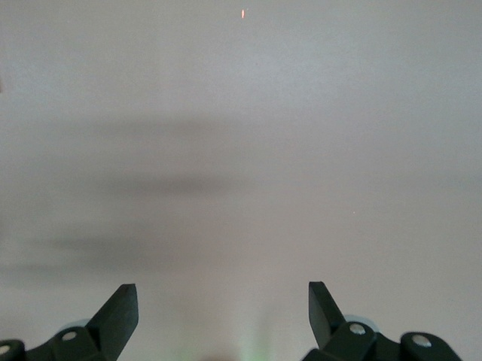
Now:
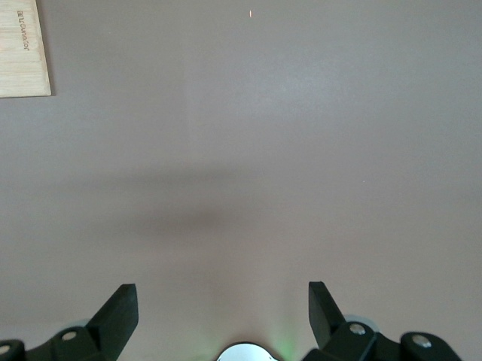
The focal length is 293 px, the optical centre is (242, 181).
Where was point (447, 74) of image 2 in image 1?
[457, 105]
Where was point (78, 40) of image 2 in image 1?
[26, 26]
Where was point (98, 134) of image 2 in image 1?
[54, 143]
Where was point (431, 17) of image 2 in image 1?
[449, 38]
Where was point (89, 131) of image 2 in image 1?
[42, 139]
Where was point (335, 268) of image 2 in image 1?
hidden
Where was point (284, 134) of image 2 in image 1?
[271, 158]
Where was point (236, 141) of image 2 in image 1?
[216, 161]
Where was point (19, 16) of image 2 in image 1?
out of view
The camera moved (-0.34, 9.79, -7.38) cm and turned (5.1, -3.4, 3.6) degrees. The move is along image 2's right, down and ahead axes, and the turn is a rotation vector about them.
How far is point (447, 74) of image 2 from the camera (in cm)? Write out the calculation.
In image 1: (457, 105)
Lens distortion: small
Corrected for the turn = (457, 105) rotated by (-5.1, 3.4, -3.6) degrees = (475, 115)
Parallax in y = 115 - 74 = 41 px
Pixels from centre = 115 - 181 = -66 px
Depth = (focal length · move down - pixels from centre · move ahead) / parallax = (293 · 9.79 - (-66) · (-7.38)) / 41 = (2868.47 - 487.08) / 41 = 2381.39 / 41 = 58.1 cm
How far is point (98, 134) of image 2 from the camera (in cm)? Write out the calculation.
In image 1: (54, 143)
Lens distortion: small
Corrected for the turn = (54, 143) rotated by (-5.1, 3.4, -3.6) degrees = (78, 181)
Parallax in y = 181 - 134 = 47 px
Pixels from centre = 181 - 181 = 0 px
Depth = (focal length · move down - pixels from centre · move ahead) / parallax = (293 · 9.79 - 0 · (-7.38)) / 47 = (2868.47 - 0) / 47 = 2868.47 / 47 = 61.0 cm
